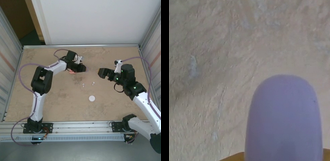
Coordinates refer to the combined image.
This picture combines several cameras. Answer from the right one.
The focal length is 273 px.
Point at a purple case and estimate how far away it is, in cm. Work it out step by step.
Position in the image: (283, 123)
Endpoints: (245, 154), (322, 154)
Apparent size = 322 - 245 = 77 px
Real size ≈ 1.9 cm
Distance = focal length · real size / apparent size = 273 · 1.9 / 77 = 6.7 cm
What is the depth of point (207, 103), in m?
0.131
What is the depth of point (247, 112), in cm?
14.5
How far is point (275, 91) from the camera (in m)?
0.072
